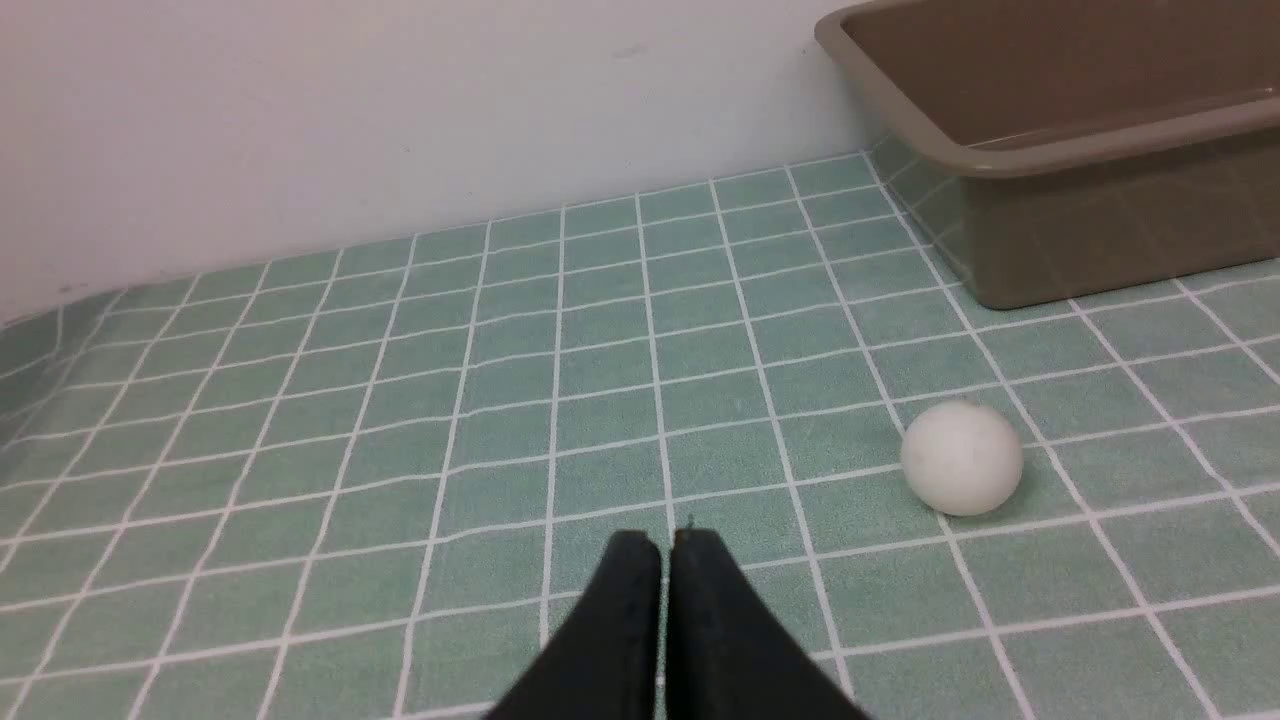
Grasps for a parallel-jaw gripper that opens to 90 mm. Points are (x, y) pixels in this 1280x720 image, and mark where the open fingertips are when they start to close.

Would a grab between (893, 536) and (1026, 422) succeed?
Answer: Yes

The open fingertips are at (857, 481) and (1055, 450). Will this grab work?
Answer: Yes

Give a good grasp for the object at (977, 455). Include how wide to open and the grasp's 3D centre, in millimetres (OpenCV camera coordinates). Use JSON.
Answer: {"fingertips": [[870, 468], [1053, 487]], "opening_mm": 61, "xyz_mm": [112, 38, 321]}

